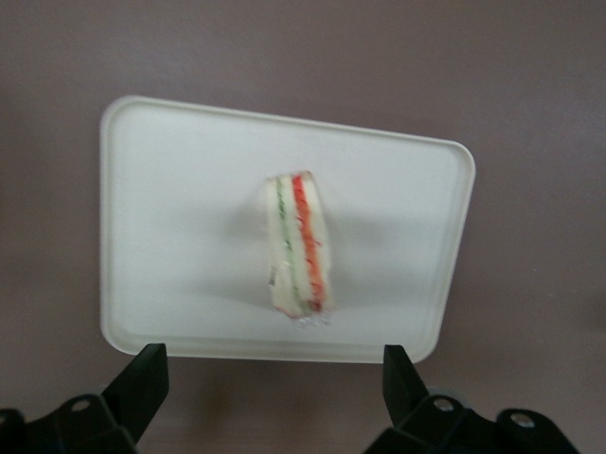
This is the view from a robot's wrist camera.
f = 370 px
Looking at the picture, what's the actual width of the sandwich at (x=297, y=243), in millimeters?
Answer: 64 millimeters.
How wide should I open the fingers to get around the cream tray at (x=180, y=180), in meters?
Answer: 0.270 meters.
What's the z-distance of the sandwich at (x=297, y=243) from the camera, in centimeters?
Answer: 36.2 centimeters.
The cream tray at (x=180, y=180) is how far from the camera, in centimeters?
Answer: 36.5 centimeters.
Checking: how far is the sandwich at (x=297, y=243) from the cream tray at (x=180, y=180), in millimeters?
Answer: 133 millimeters.
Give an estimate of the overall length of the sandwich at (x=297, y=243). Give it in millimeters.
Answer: 146 millimeters.
